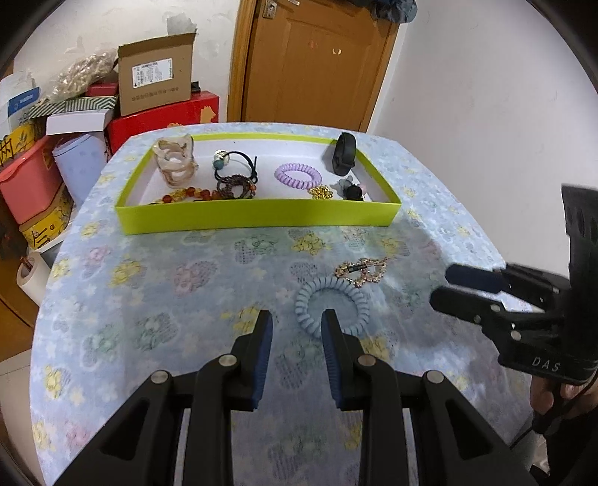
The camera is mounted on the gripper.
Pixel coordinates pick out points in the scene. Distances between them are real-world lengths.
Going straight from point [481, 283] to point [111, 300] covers 29.3 cm.
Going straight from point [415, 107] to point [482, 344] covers 139.2 cm.
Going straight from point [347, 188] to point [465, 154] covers 115.1 cm.
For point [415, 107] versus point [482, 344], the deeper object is point [415, 107].
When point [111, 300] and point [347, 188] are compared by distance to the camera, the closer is point [111, 300].
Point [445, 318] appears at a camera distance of 17.3 cm.
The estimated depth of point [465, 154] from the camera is 88.0 cm.
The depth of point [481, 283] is 14.2 cm.
